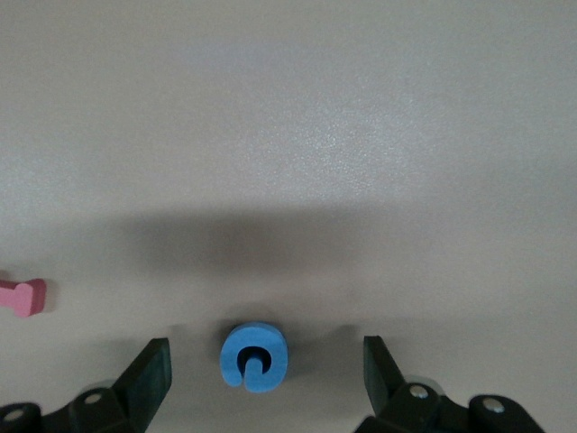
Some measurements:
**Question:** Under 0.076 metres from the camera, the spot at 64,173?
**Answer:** no

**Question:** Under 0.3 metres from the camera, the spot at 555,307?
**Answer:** yes

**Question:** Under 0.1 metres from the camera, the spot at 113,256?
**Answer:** no

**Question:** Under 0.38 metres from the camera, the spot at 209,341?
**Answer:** yes

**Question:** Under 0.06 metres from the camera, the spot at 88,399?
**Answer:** no

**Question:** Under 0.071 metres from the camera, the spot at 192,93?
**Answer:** no

